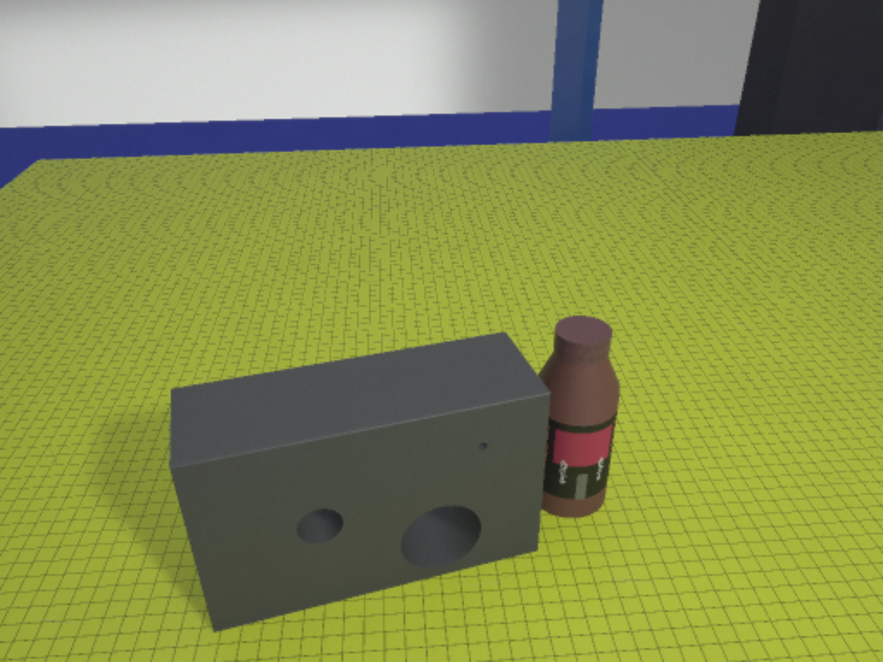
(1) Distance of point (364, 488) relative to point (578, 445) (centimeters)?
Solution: 12.3 centimetres
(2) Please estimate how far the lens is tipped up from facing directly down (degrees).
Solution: 59°
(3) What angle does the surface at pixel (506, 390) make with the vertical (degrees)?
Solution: 90°
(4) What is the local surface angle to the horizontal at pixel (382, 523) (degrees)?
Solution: 90°
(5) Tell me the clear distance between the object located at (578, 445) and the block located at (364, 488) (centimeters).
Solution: 1.3 centimetres
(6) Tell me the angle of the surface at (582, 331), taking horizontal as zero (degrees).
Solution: 0°
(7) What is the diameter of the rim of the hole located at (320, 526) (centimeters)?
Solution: 2.2 centimetres
